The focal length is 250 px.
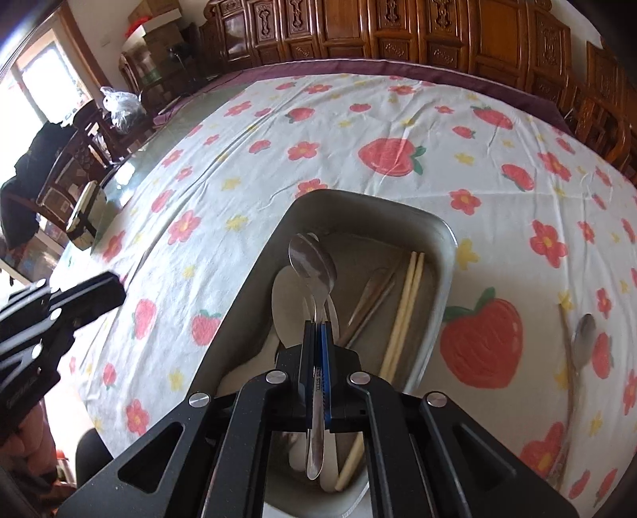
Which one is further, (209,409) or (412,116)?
(412,116)

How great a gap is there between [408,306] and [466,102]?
1.359 ft

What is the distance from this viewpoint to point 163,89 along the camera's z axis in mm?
1012

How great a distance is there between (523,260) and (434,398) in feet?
0.647

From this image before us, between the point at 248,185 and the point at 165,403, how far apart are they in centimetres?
26.8

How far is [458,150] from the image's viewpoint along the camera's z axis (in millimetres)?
250

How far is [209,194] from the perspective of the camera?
0.990ft

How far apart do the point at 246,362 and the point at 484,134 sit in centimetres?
41.1

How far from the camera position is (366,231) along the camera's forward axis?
0.204 meters

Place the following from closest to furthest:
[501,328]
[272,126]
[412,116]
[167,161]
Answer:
1. [501,328]
2. [412,116]
3. [272,126]
4. [167,161]

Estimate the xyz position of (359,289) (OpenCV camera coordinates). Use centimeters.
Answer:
(3.4, 1.6, 19.4)

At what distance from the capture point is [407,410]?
2.66 inches

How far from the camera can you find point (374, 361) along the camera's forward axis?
0.166 metres

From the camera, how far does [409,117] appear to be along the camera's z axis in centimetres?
30.1

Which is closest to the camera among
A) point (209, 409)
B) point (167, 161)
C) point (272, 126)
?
point (209, 409)

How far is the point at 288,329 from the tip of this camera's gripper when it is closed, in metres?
0.054

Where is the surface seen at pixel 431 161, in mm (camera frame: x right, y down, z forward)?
(135, -126, 248)

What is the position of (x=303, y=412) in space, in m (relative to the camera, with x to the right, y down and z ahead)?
(-0.004, 0.045, 0.067)

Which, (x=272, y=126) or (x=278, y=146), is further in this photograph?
(x=272, y=126)

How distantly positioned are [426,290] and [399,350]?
0.053m

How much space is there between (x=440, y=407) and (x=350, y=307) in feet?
0.425

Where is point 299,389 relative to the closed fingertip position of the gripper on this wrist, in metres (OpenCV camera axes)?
(-0.007, 0.005, -0.053)

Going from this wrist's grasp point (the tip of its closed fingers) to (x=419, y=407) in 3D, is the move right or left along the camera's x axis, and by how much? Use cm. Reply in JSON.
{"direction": "right", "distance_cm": 3.2}

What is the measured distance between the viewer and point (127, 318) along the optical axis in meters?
0.237

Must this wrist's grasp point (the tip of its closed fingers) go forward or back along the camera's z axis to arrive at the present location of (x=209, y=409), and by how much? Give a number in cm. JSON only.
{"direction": "back", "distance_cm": 6.8}

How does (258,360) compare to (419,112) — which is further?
(419,112)

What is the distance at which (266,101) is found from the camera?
42.5cm
